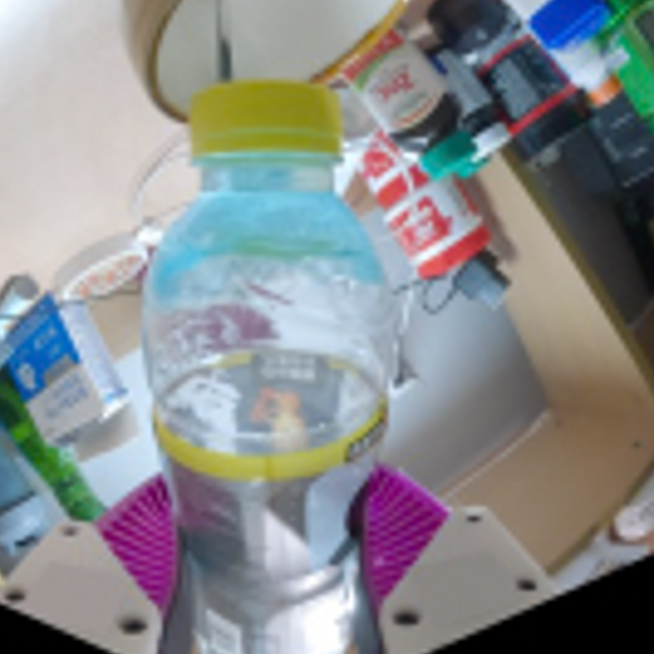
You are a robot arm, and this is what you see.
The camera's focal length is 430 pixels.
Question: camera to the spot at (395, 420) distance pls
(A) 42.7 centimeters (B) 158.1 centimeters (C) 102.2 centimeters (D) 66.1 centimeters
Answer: D

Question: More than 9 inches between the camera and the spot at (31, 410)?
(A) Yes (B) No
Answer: A

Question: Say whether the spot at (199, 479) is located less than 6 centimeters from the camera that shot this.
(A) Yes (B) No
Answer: B

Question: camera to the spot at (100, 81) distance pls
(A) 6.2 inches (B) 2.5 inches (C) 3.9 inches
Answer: A

